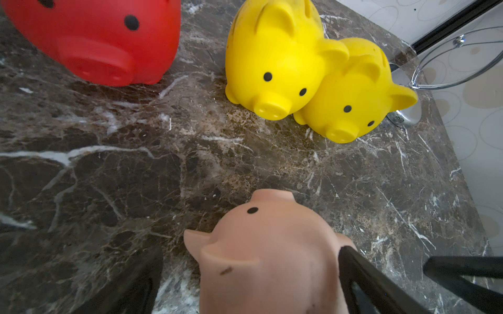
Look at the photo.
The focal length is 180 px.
Is the pig located at column 357, row 95 located on the left relative to the gripper in this image?
[A] Yes
[B] No
B

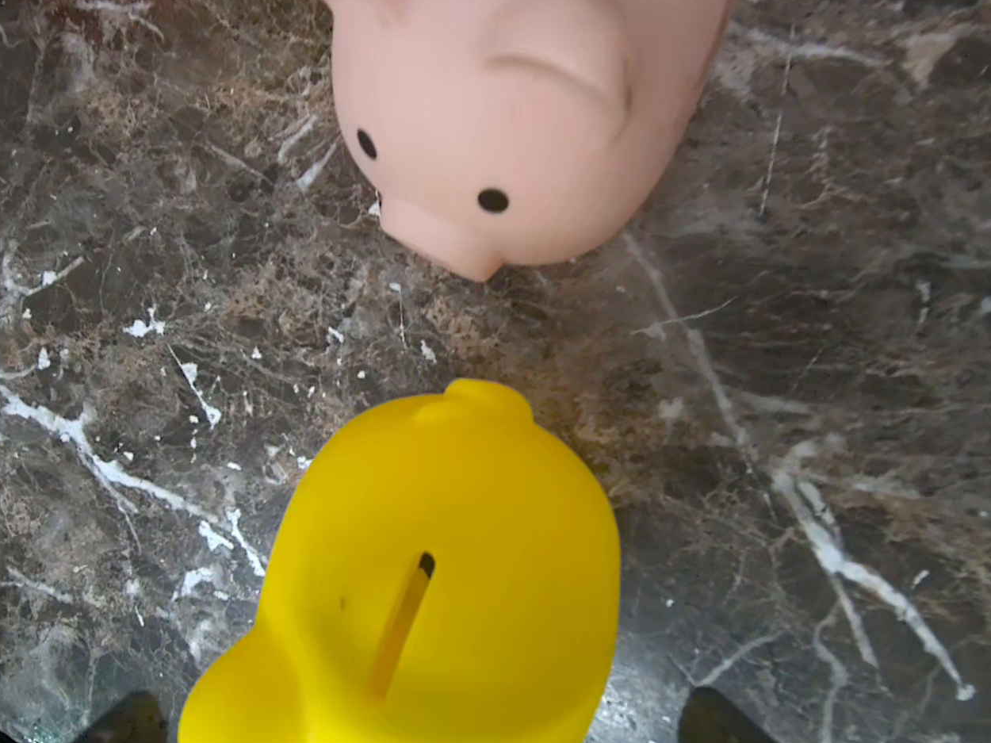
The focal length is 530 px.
Is the pale pink piggy bank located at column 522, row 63 located on the left relative to the gripper in this image?
[A] Yes
[B] No
B

